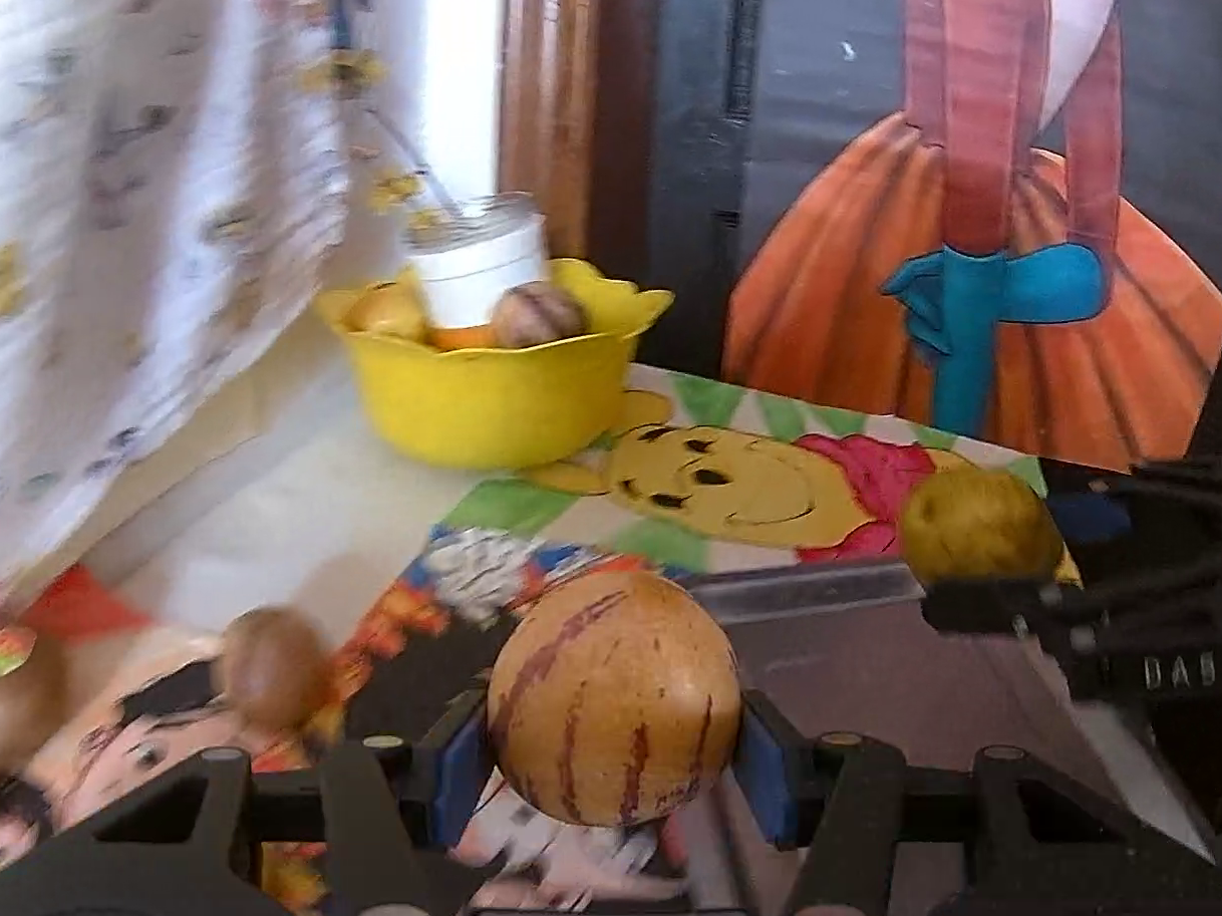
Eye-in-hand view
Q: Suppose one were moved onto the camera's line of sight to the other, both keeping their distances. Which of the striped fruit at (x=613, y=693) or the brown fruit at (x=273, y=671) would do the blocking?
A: the striped fruit
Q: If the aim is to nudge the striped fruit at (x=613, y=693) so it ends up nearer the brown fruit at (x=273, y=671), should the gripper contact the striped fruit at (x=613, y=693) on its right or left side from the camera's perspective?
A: right
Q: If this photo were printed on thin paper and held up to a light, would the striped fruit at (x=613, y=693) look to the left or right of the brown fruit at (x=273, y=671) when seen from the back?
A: left
